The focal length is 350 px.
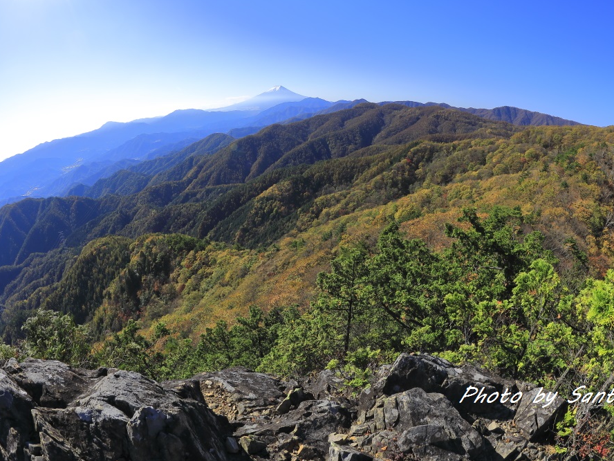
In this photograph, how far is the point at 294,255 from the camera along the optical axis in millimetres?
51126

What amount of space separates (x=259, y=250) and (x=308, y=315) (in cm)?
4870

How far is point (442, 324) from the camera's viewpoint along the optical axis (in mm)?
13318

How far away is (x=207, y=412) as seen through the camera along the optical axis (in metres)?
8.43

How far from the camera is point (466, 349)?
11.0 meters

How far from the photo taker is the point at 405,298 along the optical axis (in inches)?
525

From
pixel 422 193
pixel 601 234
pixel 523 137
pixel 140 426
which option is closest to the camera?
pixel 140 426

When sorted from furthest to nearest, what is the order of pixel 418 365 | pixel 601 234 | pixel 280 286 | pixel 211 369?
pixel 280 286
pixel 601 234
pixel 211 369
pixel 418 365

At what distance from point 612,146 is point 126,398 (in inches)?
2423

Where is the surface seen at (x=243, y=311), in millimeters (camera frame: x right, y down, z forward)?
(-7052, 9076, 38982)

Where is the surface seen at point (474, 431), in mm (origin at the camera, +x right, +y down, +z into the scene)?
(3772, 4519, 7618)

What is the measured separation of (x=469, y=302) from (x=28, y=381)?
483 inches

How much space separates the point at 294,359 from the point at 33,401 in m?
10.4

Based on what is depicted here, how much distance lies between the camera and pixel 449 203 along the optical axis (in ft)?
150

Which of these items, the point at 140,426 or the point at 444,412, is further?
the point at 444,412

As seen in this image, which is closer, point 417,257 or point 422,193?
point 417,257

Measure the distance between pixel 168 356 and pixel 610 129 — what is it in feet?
241

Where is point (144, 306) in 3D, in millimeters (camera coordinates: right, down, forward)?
(-35137, 16464, 75918)

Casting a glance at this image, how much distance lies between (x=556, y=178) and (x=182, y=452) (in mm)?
43281

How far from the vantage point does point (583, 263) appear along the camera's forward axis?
18.2 metres

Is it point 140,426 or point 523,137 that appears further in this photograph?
point 523,137

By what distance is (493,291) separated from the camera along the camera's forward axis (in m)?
12.9

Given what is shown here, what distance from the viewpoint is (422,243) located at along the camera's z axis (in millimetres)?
16447
